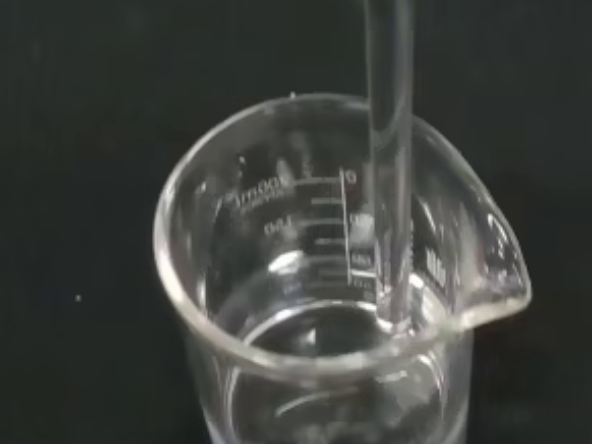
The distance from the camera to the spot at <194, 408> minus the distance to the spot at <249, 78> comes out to -7 cm.
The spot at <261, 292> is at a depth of 32 cm.
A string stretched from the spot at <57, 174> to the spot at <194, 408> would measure 9 cm.
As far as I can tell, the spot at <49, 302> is 36 cm from the camera.
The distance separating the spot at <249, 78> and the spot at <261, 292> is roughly 11 cm.
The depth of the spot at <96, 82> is 41 cm.
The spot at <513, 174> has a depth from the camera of 38 cm.
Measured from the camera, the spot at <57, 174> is 39 cm away.
